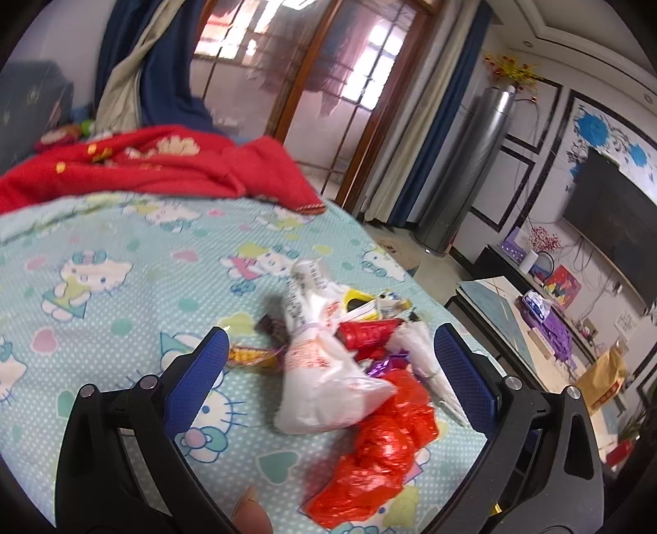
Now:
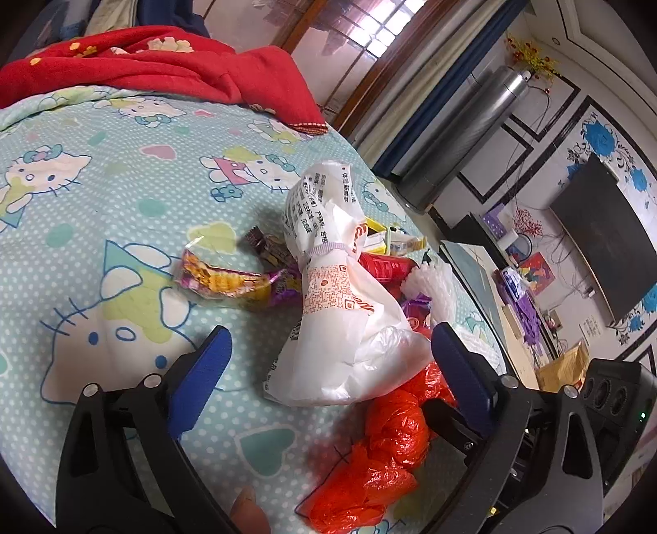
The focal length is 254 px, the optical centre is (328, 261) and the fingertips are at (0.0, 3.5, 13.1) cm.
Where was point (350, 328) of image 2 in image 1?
[309, 379]
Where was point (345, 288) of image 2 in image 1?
[309, 355]
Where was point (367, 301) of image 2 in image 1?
[329, 361]
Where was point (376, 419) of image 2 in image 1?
[359, 437]
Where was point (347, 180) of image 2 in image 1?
[315, 274]
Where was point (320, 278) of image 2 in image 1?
[292, 350]
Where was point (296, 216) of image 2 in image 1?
[284, 308]
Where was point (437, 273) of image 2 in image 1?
[411, 331]
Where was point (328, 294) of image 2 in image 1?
[296, 360]
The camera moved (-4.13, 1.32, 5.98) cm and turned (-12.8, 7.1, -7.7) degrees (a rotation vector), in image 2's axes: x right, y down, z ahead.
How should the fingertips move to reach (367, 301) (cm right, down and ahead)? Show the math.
In image 1: (329, 361)
Lens distortion: small
Corrected for the turn = (329, 361) rotated by (12.8, -7.1, 7.7) degrees = (289, 298)
Disparity in x = 289 - 367 = -78 px
Pixels from centre = 289 - 328 = -39 px
Depth = (focal length * move right - pixels from centre * move ahead) / disparity = (254 * (-4.13) - (-39) * 5.98) / (-78) = (-1049.02 - (-233.22)) / (-78) = -815.8 / (-78) = 10.5 cm
Right of the camera = (x - centre x) * depth / focal length = (367 - 328) * 10.5 / 254 = 1.6 cm
Down from the camera = (y - centre y) * depth / focal length = (301 - 261) * 10.5 / 254 = 1.7 cm
From the fingertips = (right, down, depth) - fingertips = (1.6, 1.7, 10.5) - (0.0, 3.5, 13.1) = (1.6, -1.8, -2.6) cm
Would the fingertips close on that exact spot? no
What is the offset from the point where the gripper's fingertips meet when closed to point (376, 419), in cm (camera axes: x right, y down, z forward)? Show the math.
In image 1: (359, 437)
Lens distortion: too large to triangulate
Depth by eye: about 11.4 cm
Right of the camera: about 2.6 cm
Down from the camera: about 8.3 cm
From the fingertips = (right, down, depth) - fingertips = (2.6, 8.3, 11.4) - (0.0, 3.5, 13.1) = (2.6, 4.8, -1.7) cm
Would the fingertips close on that exact spot? no
